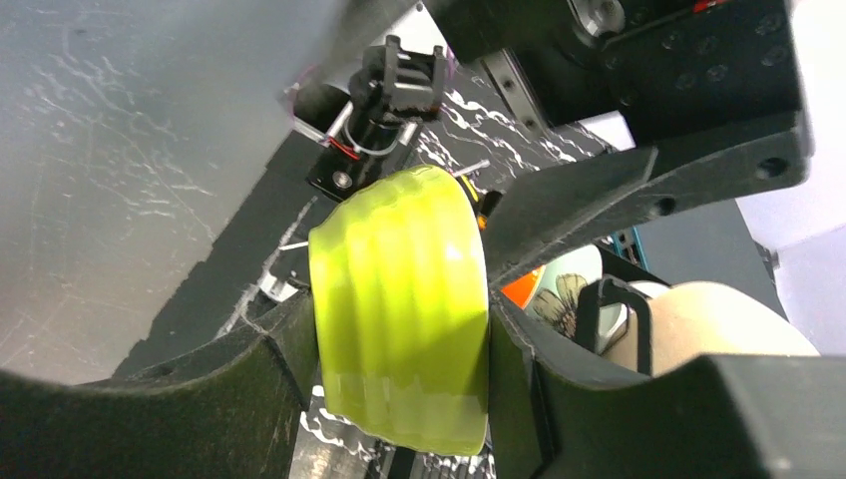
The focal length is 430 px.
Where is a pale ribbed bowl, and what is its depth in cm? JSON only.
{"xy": [395, 246], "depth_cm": 12.5}
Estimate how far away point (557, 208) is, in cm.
15.5
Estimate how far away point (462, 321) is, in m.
0.121
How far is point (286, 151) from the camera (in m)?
0.481
